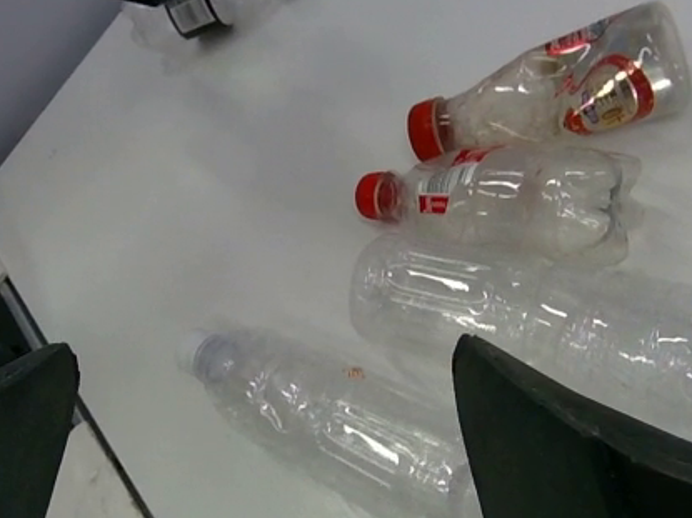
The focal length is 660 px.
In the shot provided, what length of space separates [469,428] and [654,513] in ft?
0.225

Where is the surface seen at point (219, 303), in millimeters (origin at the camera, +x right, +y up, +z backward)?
(-91, -32, -467)

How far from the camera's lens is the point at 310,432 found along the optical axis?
1.127 feet

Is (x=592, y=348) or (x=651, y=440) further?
(x=592, y=348)

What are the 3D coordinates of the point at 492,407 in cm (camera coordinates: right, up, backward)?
(2.7, -2.7, -12.4)

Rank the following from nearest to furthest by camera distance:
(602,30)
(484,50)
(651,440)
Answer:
(651,440) < (602,30) < (484,50)

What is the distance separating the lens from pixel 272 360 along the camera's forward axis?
363mm

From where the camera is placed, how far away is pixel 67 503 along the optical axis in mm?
456

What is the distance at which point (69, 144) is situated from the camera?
0.645m

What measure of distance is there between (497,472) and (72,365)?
3.65 inches

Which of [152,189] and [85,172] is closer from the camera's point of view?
[152,189]

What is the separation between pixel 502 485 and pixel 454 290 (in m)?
0.213

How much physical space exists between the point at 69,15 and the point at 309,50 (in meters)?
0.329

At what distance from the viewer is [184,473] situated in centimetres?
42.1

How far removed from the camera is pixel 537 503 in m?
0.102

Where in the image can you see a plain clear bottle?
[567, 323]

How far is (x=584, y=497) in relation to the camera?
0.285 feet

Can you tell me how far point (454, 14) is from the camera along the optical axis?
0.473 m

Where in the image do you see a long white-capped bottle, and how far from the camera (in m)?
[325,423], 0.341 m
